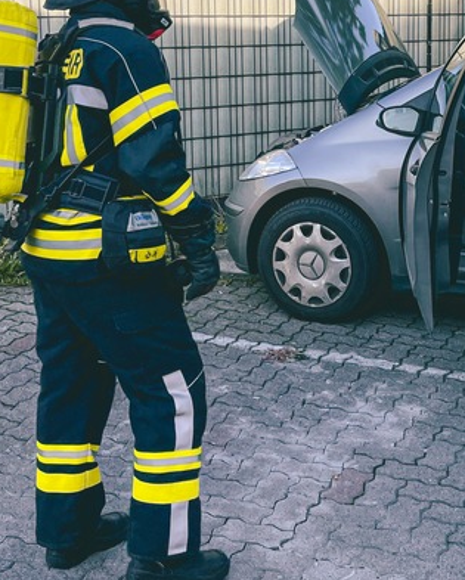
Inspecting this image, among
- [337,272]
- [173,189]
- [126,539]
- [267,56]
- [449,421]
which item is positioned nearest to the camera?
[173,189]

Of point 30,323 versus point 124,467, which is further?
point 30,323

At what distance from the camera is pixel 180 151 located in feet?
9.60

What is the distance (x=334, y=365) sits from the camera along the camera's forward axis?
508cm

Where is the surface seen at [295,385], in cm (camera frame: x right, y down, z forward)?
(31, 45, 484)

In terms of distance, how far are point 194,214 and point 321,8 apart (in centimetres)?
286

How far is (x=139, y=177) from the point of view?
2867 millimetres

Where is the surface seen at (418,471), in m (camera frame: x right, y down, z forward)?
(0.73, 0.70, 3.98)

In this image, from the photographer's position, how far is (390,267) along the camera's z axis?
18.0 feet

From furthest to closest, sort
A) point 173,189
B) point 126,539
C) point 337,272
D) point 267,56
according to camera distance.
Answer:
point 267,56 → point 337,272 → point 126,539 → point 173,189

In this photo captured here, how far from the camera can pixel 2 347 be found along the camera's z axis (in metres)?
5.53

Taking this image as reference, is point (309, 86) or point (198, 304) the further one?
point (309, 86)

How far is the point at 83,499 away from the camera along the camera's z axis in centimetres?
336

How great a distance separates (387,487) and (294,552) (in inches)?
21.7

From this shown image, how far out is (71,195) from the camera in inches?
118

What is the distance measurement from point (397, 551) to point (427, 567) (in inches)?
5.2

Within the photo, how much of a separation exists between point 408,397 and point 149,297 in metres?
2.02

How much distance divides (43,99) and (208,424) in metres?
1.90

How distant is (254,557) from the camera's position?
11.4ft

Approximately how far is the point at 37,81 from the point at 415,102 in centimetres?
267

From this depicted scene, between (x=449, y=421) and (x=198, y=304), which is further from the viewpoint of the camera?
(x=198, y=304)

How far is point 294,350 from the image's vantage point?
529 centimetres

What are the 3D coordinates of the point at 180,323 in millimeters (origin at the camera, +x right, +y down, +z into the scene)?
(-153, 98, 3105)
